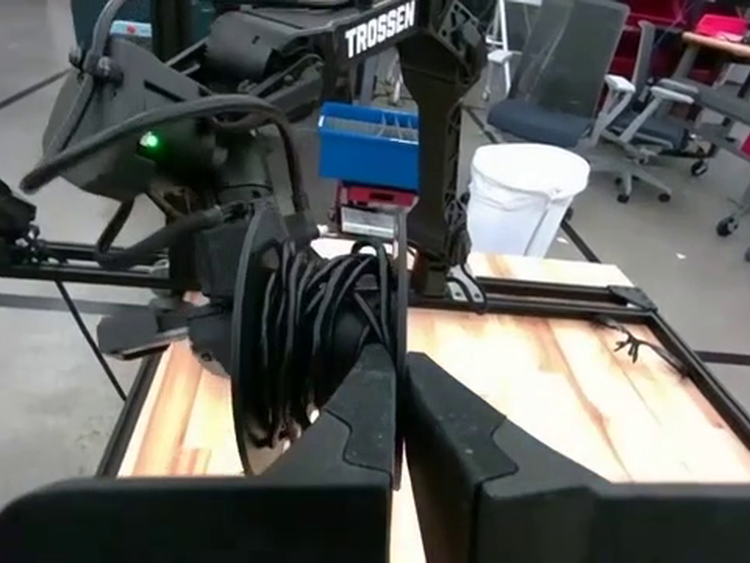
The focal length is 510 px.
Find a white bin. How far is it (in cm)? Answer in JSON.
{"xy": [522, 197], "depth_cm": 181.0}
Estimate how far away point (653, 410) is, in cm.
64.7
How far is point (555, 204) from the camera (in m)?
1.87
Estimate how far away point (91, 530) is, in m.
0.04
